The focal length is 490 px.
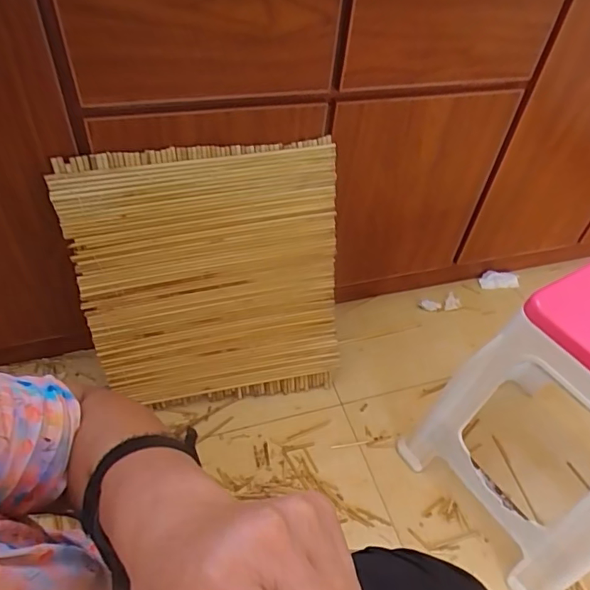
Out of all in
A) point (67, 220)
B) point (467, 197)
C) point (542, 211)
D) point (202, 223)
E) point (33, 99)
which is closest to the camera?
point (33, 99)

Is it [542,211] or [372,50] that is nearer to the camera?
[372,50]

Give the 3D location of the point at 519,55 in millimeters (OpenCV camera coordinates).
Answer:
(394, -421, 865)

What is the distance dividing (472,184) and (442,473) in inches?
22.98

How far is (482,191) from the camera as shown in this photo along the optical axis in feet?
3.449

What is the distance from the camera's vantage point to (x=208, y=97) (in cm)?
75.5

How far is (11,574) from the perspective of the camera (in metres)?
0.260

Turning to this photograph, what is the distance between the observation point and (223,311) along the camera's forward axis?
3.075 ft

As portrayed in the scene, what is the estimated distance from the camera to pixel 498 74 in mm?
883

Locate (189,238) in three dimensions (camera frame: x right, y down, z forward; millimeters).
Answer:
(-183, -98, 855)

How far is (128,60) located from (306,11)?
0.266 m

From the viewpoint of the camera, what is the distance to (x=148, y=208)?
0.801 m

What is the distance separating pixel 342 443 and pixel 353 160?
1.807 ft

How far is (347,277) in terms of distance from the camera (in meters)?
1.154

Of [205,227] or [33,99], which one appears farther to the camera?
[205,227]

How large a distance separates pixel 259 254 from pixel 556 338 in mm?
502

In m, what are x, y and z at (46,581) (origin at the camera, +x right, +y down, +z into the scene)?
(-0.142, 0.164, 0.283)

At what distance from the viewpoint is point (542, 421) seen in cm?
105.8

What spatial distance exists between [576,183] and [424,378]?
56.5 cm

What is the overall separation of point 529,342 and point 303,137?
490 millimetres

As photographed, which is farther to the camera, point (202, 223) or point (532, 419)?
point (532, 419)

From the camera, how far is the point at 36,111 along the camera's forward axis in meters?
0.664

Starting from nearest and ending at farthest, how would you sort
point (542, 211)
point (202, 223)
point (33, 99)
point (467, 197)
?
point (33, 99)
point (202, 223)
point (467, 197)
point (542, 211)
